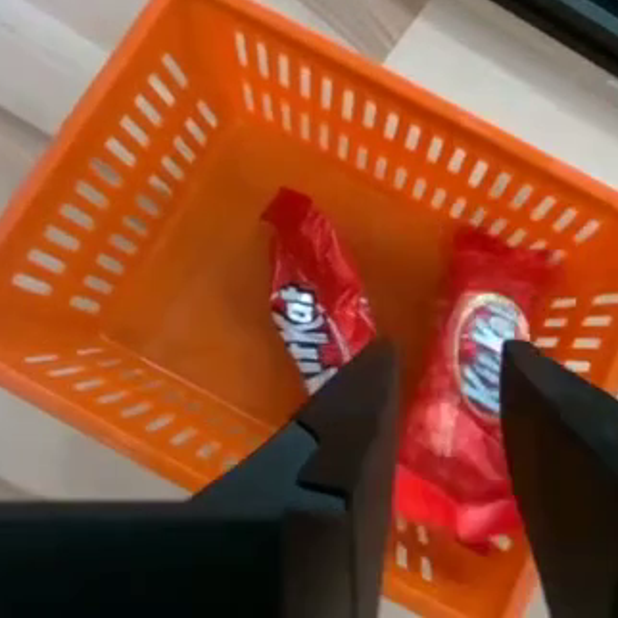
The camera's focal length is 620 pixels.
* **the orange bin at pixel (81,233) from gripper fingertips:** 121 millimetres.
